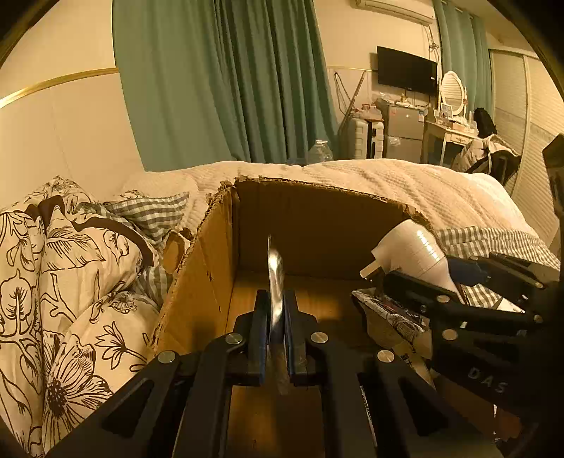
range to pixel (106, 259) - 17.4cm.
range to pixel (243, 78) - 170.1cm.
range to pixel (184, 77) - 94.3cm.
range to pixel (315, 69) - 157.4cm.
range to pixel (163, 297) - 22.7cm.
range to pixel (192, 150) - 115.2cm.
